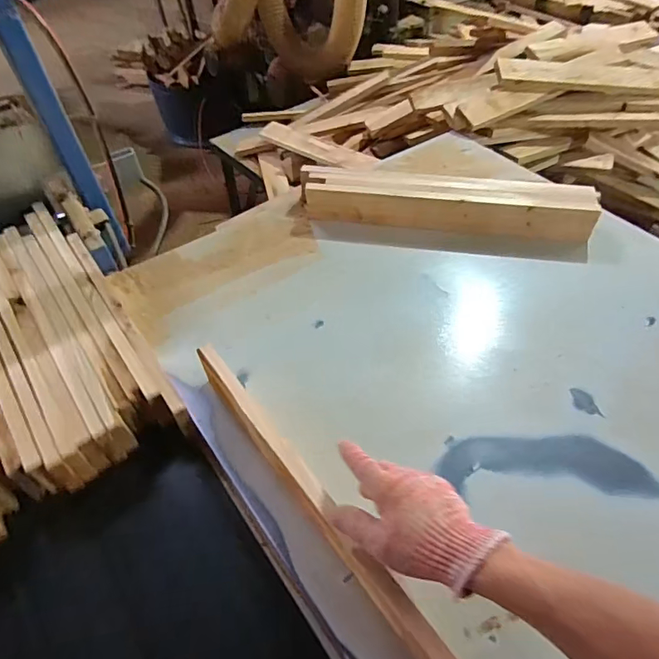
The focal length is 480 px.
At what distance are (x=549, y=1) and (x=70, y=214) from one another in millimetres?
2494

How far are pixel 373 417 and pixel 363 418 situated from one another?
0.65 inches

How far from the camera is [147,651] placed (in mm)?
487

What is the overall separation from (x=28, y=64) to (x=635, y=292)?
1044 mm

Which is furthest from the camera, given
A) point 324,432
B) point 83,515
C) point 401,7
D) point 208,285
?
point 401,7

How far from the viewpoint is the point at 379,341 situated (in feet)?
2.428

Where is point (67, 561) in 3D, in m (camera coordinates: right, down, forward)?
(-0.301, 0.268, 0.546)

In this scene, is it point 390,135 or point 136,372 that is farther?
point 390,135

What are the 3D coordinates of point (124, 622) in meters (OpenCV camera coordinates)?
(-0.219, 0.315, 0.502)

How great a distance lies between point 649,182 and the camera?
1284mm

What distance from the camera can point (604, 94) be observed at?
1215mm

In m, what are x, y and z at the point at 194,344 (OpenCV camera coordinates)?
(-0.204, 0.024, 0.732)

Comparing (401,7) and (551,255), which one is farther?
(401,7)

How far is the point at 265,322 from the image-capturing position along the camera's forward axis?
75.9 cm

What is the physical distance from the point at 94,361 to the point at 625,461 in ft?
2.283

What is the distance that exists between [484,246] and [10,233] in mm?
836

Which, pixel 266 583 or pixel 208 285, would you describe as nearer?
pixel 266 583

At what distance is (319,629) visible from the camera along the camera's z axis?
19.13 inches

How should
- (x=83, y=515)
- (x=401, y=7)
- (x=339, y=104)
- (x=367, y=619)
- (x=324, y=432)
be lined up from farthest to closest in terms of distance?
1. (x=401, y=7)
2. (x=339, y=104)
3. (x=324, y=432)
4. (x=83, y=515)
5. (x=367, y=619)

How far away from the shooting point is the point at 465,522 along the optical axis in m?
0.408

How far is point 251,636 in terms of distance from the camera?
0.486m

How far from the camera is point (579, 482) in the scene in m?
0.571

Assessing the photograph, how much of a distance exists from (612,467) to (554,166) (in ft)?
2.952
